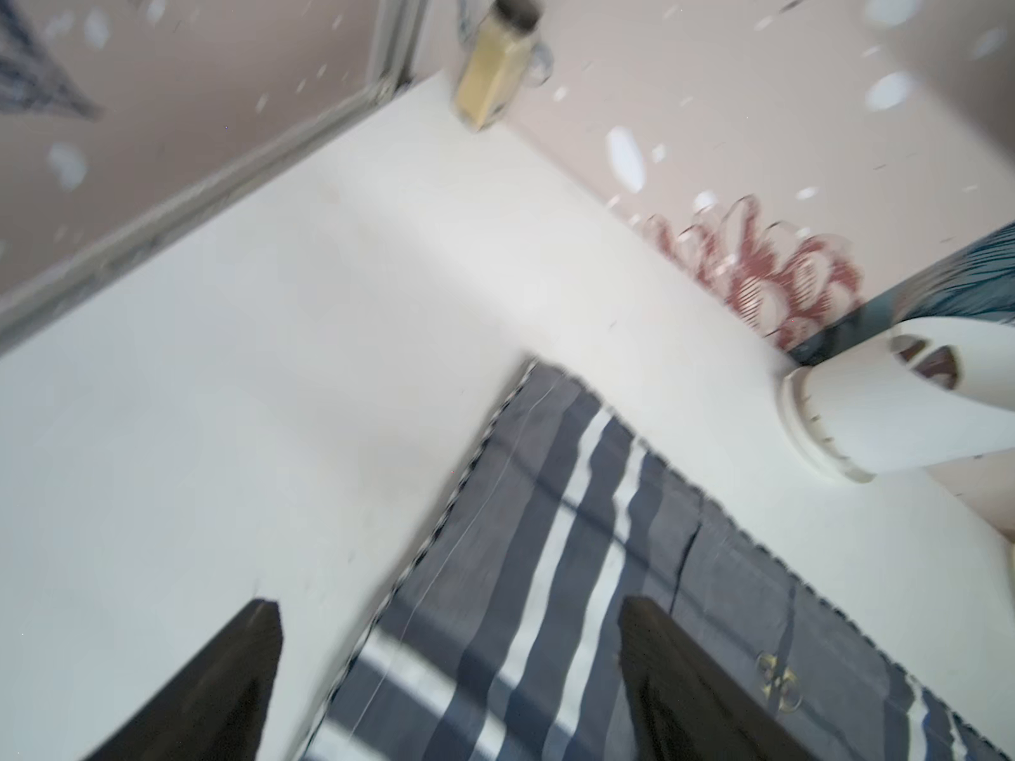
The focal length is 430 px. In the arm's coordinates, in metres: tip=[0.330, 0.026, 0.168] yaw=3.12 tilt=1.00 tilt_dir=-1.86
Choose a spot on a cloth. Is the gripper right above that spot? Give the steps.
Cloth: at (609, 594)
Where the gripper would land: (340, 613)
Gap right in the image ~ 0.176 m
Gap up in the image ~ 0.009 m
Image right, in the arm's axes = (cos(yaw), sin(yaw)) = (cos(3.12), sin(3.12)) = (-1.000, 0.022)
Image up, in the arm's axes = (-sin(yaw), cos(yaw)) = (-0.022, -1.000)
Move = gap right * image right + gap up * image up = 0.176 * (-1.000, 0.022) + 0.009 * (-0.022, -1.000) = (-0.176, -0.005) m
Goal = tip + move = (0.330, 0.026) + (-0.176, -0.005) = (0.154, 0.021) m
Distance to move = sqrt((-0.176)**2 + (-0.005)**2) = 0.176 m
Lined up (within 0.02 m)? 0.176 >= 0.02, so no
